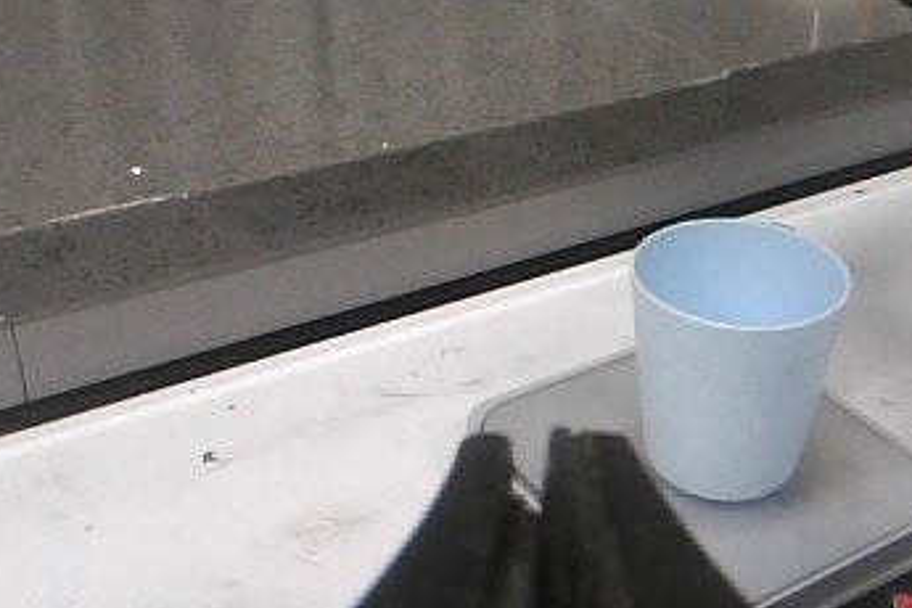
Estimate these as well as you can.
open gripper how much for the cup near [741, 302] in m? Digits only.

0.065

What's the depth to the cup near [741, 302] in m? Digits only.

0.484

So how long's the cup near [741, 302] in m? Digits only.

0.101

